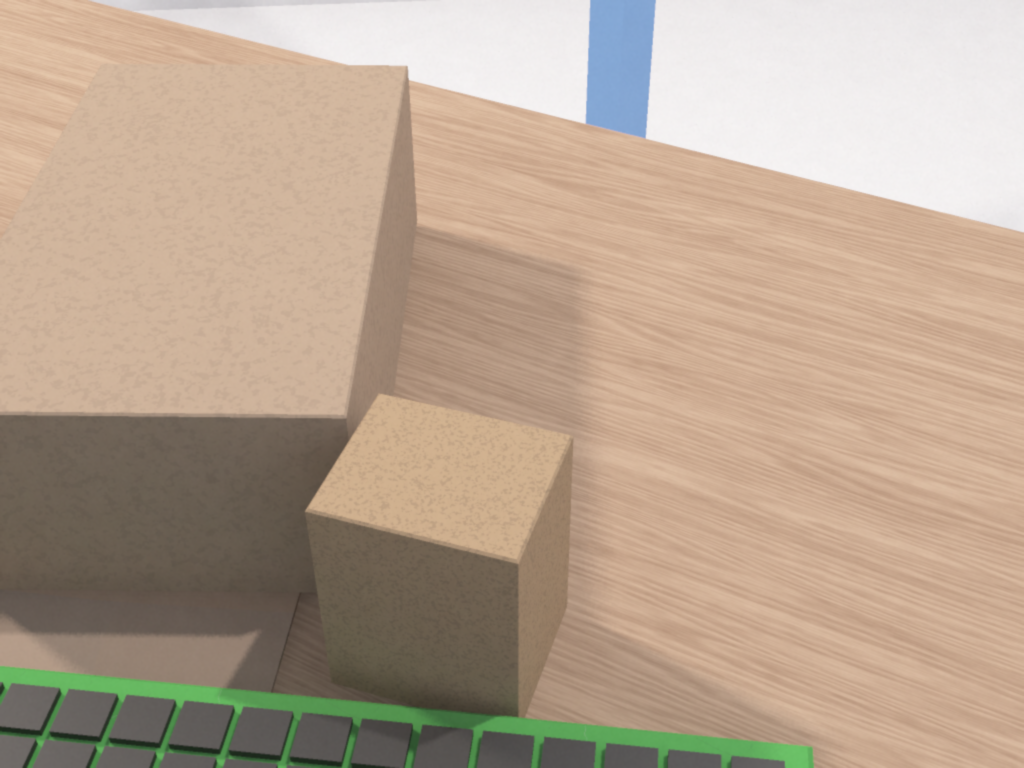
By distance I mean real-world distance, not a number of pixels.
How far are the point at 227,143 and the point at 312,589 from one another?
0.642 ft

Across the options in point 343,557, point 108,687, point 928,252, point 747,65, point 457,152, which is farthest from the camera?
point 747,65

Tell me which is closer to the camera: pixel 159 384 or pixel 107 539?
pixel 159 384

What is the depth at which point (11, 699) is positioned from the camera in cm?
40.5

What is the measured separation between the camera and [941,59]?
260.9 centimetres

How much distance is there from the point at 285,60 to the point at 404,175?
249 millimetres

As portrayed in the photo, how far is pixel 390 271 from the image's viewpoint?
526 mm

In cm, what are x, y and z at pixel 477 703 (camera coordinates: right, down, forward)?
(-1.1, 10.3, 41.2)

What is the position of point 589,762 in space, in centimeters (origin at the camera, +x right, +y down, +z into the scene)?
(2.3, 11.4, 38.7)

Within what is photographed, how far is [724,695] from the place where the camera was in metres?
0.428

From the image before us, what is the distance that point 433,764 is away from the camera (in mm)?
387

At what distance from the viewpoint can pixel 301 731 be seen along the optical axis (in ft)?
1.298

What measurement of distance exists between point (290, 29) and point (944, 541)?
2.470 metres

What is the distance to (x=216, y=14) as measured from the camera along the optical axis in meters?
2.784

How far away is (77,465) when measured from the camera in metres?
0.420

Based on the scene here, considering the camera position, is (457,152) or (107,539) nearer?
(107,539)

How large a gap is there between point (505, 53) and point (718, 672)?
2.335 metres

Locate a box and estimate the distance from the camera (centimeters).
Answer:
(443,557), 37.1 centimeters
